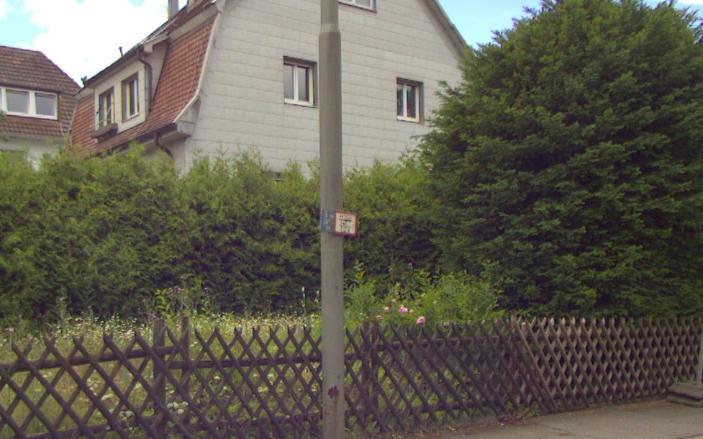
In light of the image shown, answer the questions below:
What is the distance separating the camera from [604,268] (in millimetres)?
9286

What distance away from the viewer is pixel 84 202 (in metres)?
9.51

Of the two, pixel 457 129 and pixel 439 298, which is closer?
pixel 439 298

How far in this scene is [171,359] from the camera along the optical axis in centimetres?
566

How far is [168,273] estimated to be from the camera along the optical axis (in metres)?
10.1

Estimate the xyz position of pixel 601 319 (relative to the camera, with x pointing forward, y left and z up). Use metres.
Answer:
(9.66, -3.15, -1.25)

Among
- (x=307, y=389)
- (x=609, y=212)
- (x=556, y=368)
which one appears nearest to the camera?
(x=307, y=389)

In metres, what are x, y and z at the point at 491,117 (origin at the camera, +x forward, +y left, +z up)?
(10.44, -1.90, 1.34)

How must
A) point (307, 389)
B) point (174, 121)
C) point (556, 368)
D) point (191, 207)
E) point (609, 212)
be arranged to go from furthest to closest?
point (174, 121), point (191, 207), point (609, 212), point (556, 368), point (307, 389)

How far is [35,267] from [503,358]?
5750 millimetres

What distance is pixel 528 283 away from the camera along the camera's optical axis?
9593mm

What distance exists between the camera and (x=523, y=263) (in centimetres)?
993

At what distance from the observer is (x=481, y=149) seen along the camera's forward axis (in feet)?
35.1

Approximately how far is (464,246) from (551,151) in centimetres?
165

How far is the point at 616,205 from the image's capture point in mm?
9843

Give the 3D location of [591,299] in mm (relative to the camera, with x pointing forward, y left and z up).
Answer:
(9811, -3062, -1014)

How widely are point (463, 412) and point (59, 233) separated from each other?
18.2 ft

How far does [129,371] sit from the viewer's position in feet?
17.6

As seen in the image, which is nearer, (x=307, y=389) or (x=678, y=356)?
(x=307, y=389)

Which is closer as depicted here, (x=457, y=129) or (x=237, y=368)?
(x=237, y=368)

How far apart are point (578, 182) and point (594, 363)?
2.23 metres

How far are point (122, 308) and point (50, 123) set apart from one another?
23.2m

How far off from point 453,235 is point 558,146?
1.96 metres
